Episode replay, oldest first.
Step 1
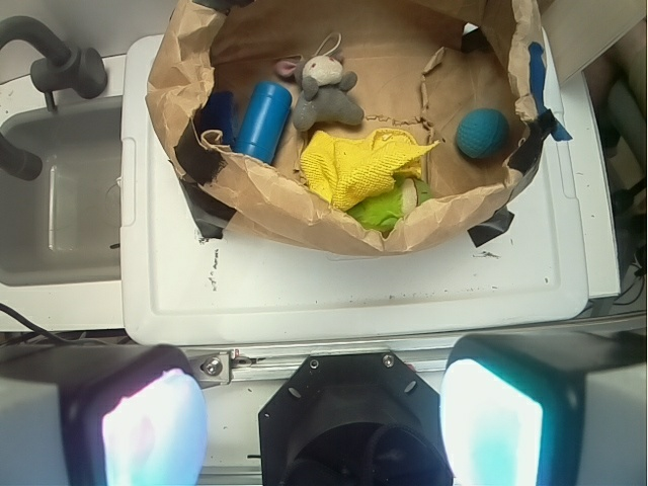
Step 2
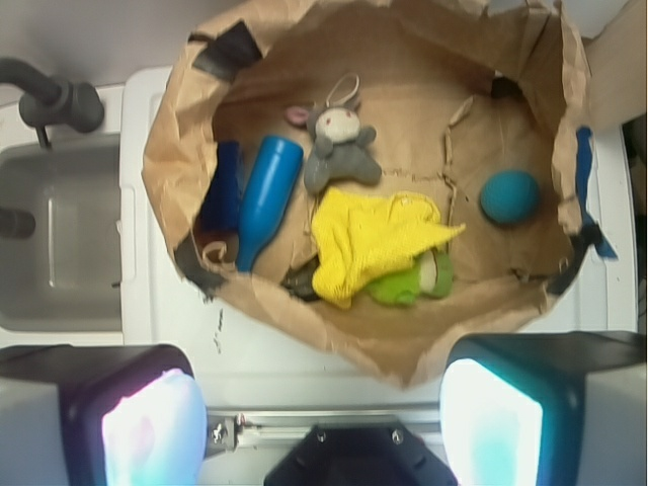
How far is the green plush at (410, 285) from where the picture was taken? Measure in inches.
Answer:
9.1 in
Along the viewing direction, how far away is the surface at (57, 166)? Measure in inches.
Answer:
13.3 in
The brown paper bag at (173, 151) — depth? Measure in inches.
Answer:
7.0 in
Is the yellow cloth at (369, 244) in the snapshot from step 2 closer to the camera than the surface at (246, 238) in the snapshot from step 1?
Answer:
yes
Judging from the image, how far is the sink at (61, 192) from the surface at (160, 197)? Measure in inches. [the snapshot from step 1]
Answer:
7.3 in
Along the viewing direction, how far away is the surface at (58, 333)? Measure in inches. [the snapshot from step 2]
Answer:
12.0 in
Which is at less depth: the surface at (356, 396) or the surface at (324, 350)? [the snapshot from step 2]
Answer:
the surface at (324, 350)
